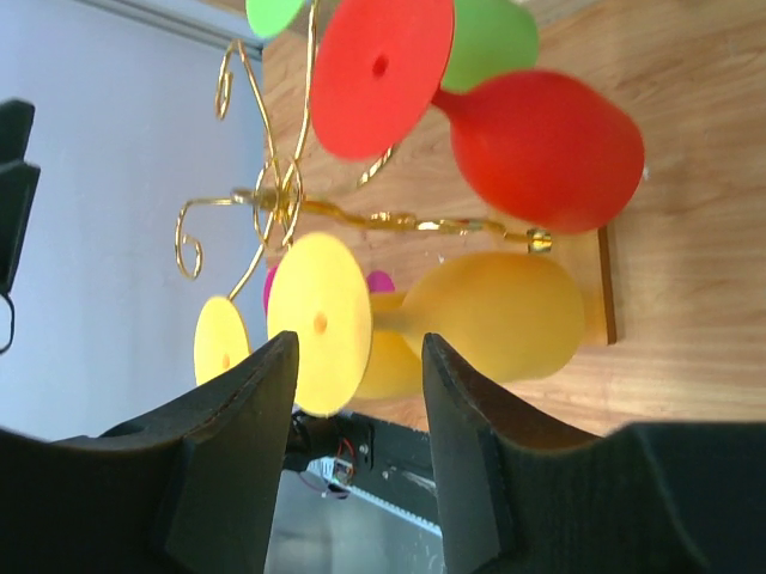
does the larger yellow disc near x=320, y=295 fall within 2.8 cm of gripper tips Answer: no
